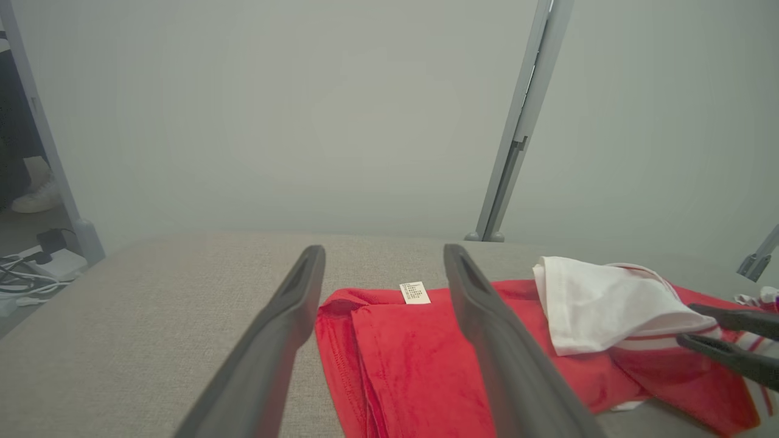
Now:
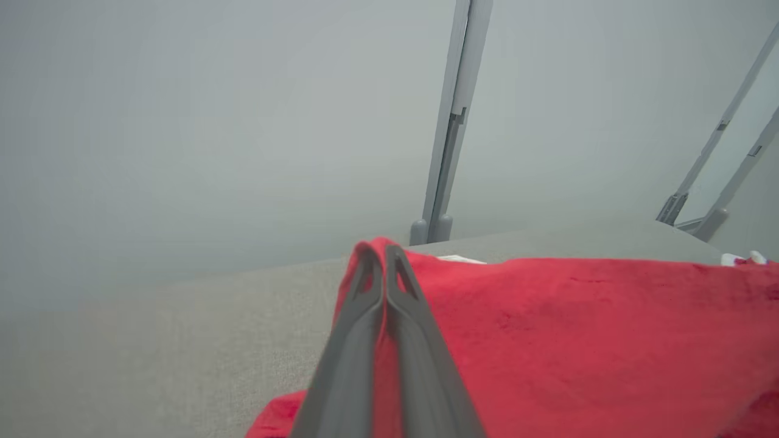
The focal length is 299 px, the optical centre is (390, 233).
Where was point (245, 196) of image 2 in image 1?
[333, 186]
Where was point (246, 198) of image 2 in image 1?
[333, 188]
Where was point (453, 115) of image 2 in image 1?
[514, 143]
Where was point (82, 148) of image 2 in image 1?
[231, 133]
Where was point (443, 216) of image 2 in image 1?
[495, 234]
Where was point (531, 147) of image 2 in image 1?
[589, 180]
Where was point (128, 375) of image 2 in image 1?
[251, 267]
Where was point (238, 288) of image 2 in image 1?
[325, 237]
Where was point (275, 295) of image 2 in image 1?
[351, 246]
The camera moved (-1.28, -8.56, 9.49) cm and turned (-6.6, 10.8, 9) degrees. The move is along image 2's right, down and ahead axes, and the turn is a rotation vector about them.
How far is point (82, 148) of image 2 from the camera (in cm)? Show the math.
In image 1: (231, 133)
Lens distortion: too large to triangulate
Depth by eye ~ 42.4 cm
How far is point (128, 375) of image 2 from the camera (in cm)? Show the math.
In image 1: (251, 267)
Lens distortion: too large to triangulate
Depth by eye ~ 24.2 cm
